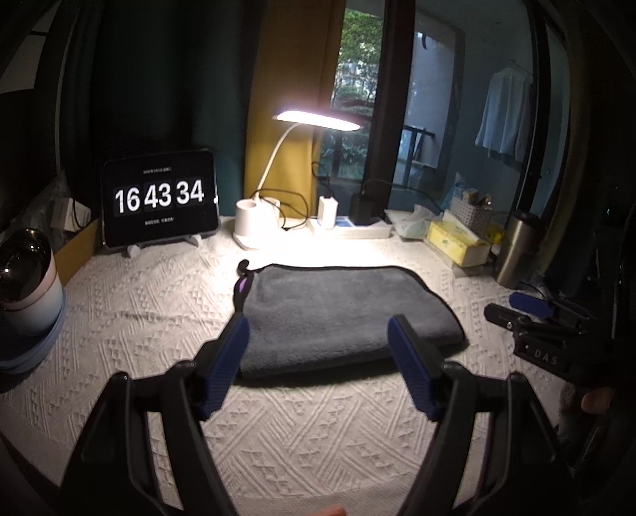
camera depth of point (x=346, y=99) ... 0.662 metres.
farther-by point (x=351, y=160) vs point (x=214, y=368) ... 0.706 metres.
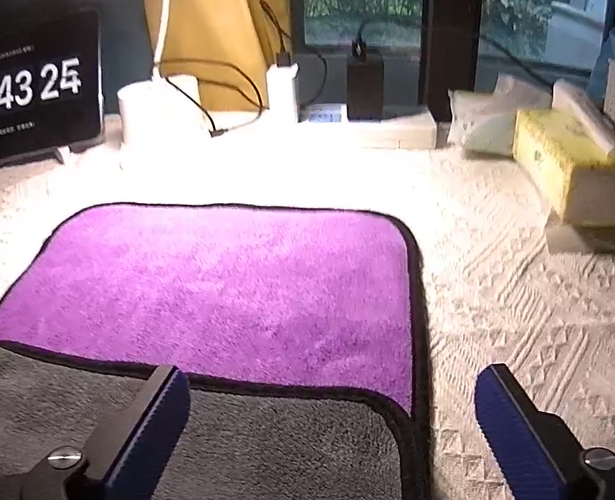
camera depth of point (x=528, y=321) ... 0.248 metres.
farther-by point (x=515, y=336) vs point (x=224, y=432) ... 0.046 metres.
